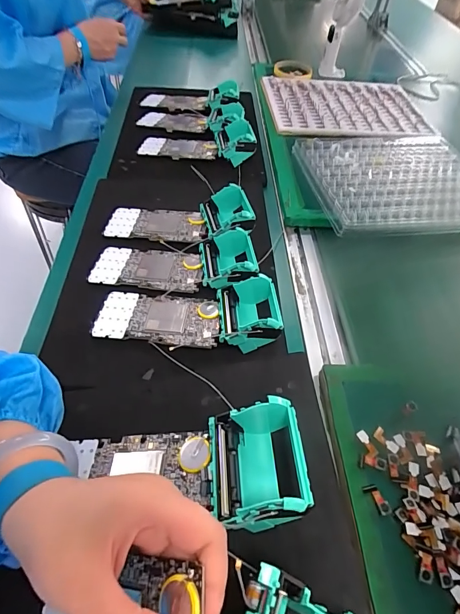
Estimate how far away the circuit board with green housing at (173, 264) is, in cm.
43.3
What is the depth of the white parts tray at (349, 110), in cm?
76.6
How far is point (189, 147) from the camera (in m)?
0.606
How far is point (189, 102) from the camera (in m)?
0.743
